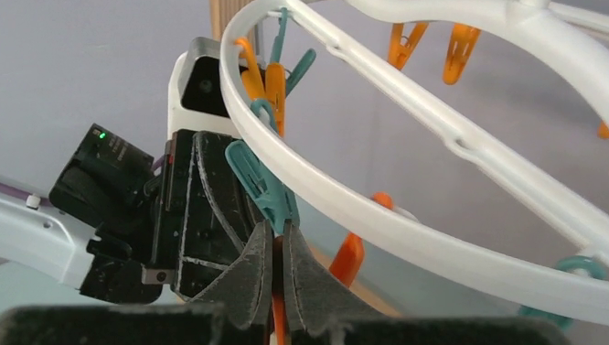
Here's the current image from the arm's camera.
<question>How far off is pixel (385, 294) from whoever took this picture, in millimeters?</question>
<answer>664 mm</answer>
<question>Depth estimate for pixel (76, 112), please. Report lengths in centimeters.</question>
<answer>72.9 cm</answer>
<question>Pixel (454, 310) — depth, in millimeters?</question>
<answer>640 mm</answer>
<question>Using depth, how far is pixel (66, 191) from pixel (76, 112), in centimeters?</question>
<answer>53.9 cm</answer>
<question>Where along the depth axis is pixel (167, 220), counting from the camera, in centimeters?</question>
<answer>23.3 cm</answer>
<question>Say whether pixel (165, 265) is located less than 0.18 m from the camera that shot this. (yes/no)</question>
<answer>no</answer>
